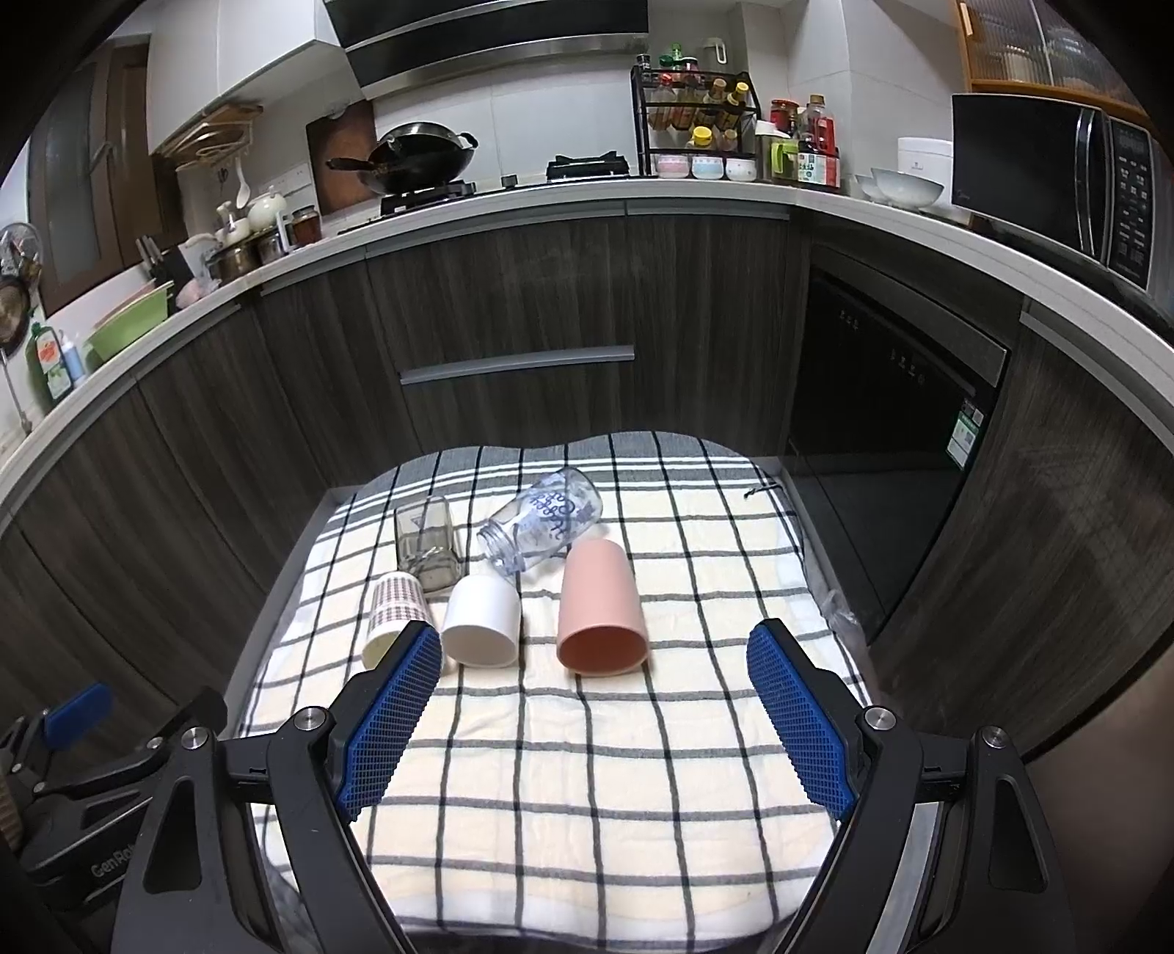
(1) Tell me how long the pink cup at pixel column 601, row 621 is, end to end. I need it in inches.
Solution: About 4.8 inches
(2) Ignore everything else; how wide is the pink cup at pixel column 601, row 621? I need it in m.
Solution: About 0.064 metres
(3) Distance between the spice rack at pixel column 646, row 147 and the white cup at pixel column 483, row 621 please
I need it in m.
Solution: About 1.340 metres
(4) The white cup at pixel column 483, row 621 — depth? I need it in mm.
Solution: About 345 millimetres
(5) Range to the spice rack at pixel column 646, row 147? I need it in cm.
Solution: About 101.2 centimetres
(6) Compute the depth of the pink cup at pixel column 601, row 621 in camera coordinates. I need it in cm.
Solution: About 32.9 centimetres
